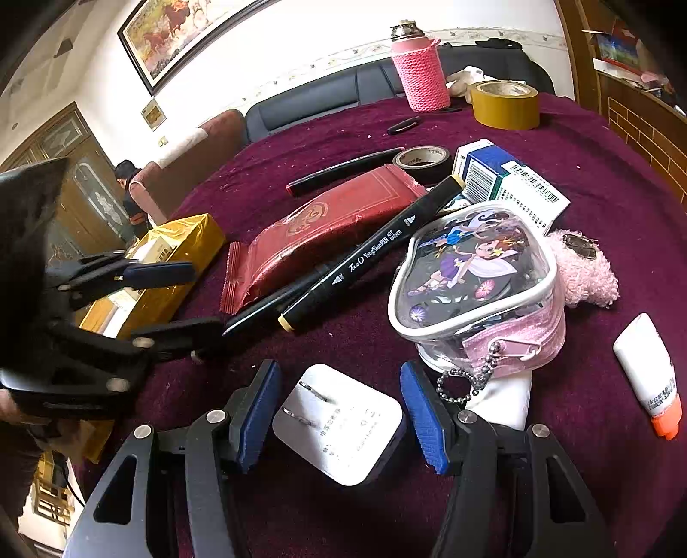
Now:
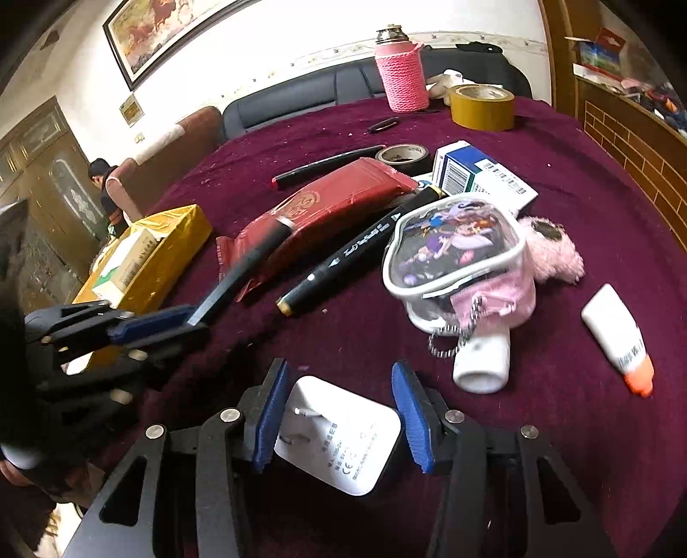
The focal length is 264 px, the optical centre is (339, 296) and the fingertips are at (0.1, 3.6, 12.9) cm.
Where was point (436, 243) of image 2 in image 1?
[451, 267]
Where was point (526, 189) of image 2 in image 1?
[558, 197]
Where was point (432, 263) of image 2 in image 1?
[445, 293]
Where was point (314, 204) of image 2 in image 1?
[320, 218]
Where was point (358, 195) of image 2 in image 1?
[366, 210]
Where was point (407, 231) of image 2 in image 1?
[421, 248]
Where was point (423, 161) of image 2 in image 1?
[443, 164]
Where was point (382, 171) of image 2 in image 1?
[398, 179]
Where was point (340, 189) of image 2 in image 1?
[348, 203]
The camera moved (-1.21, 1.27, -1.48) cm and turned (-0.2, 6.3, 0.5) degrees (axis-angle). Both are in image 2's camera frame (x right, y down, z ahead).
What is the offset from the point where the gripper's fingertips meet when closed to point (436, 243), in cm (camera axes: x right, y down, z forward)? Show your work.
Same point in image 1: (451, 267)
Lens distortion: too large to triangulate
Depth by eye ~ 12.2 cm
Right of the camera ~ 4.8 cm
Down from the camera ~ -2.6 cm
Offset = (right, down, depth) - fingertips = (4.8, -2.6, 12.2) - (0.1, 3.6, 12.9) = (4.7, -6.2, -0.7) cm
Between the fingers? no
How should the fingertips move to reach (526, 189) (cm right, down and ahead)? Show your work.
Same point in image 1: (558, 197)
Lens distortion: too large to triangulate
Depth by eye ~ 13.8 cm
Right of the camera ~ 12.9 cm
Down from the camera ~ -7.4 cm
Offset = (right, down, depth) - fingertips = (12.9, -7.4, 13.8) - (0.1, 3.6, 12.9) = (12.8, -11.0, 0.9) cm
Between the fingers? no
